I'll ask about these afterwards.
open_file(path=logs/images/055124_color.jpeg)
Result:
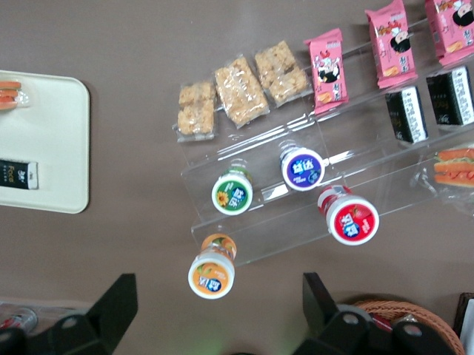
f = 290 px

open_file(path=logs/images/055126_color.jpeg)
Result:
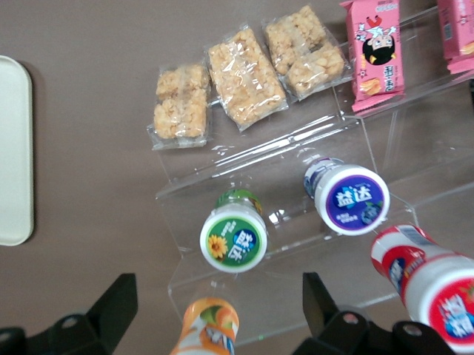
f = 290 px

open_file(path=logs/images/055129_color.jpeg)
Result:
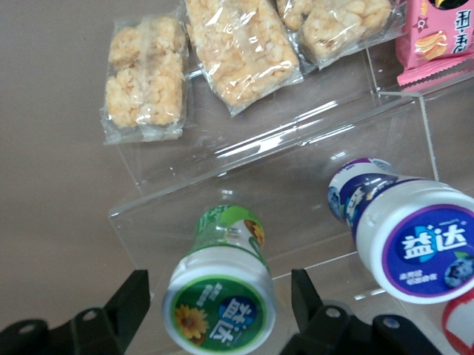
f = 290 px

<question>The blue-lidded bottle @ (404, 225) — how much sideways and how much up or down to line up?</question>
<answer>Adjust 3.1 in to the right and 1.5 in up.</answer>
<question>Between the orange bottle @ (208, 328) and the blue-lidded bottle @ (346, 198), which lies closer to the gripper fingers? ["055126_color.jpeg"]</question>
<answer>My pick is the orange bottle.</answer>
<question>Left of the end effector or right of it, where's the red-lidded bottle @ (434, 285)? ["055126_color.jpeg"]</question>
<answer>My answer: right.</answer>
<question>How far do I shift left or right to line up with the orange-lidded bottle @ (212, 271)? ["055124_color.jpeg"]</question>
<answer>Something like 0.9 in to the left.</answer>
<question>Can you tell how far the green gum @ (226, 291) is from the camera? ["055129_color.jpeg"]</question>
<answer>The green gum @ (226, 291) sits about 5.1 in away.</answer>
